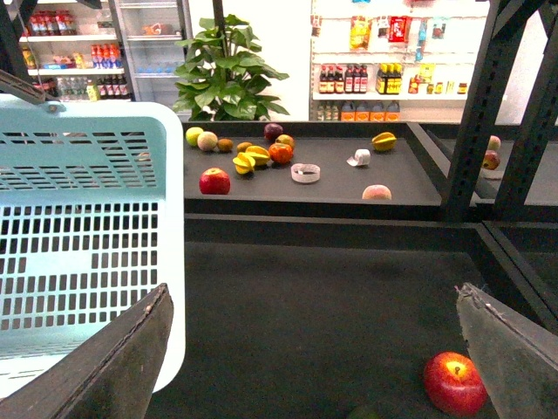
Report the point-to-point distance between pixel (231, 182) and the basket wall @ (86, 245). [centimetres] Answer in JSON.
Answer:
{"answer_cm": 71.3}
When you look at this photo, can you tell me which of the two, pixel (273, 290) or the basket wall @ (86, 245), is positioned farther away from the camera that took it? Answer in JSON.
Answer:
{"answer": "pixel (273, 290)"}
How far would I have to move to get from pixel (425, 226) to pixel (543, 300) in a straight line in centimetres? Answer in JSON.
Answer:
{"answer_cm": 25.6}
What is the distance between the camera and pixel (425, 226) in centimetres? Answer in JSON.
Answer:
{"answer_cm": 78.0}
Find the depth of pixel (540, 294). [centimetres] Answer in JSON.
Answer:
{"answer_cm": 60.3}
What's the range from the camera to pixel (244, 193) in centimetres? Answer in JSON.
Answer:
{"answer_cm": 110.7}
